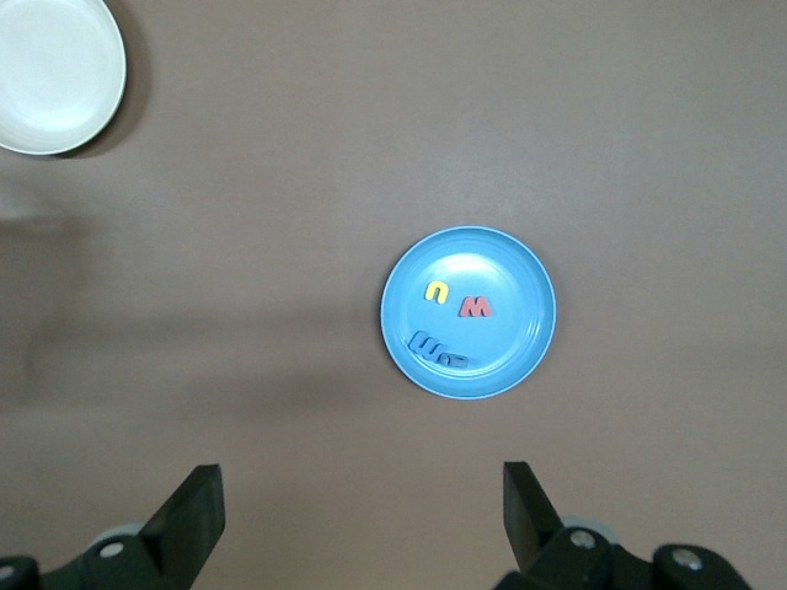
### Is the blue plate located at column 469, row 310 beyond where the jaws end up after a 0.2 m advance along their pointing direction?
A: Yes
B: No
A

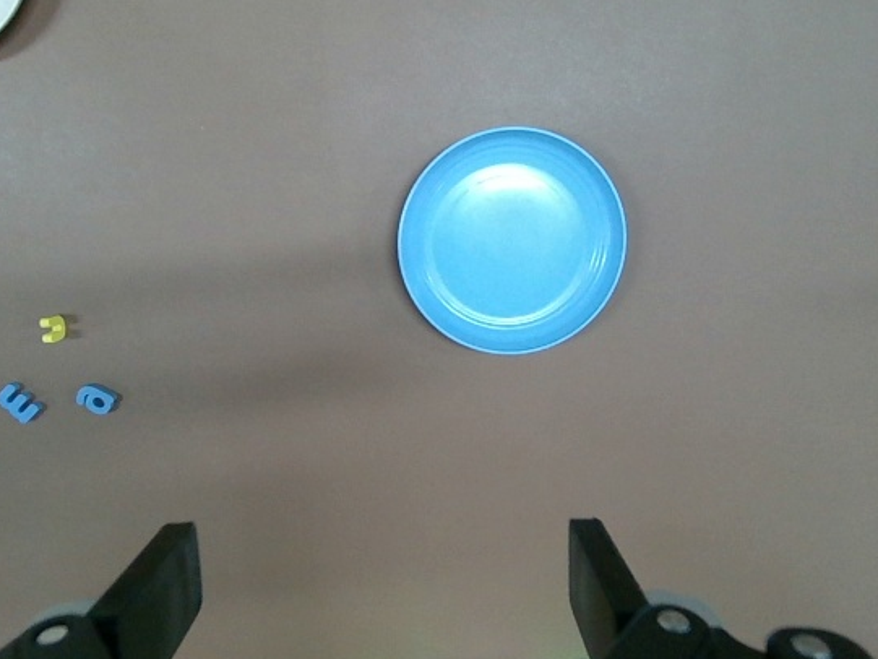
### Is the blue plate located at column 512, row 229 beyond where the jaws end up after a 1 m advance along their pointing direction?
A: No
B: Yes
A

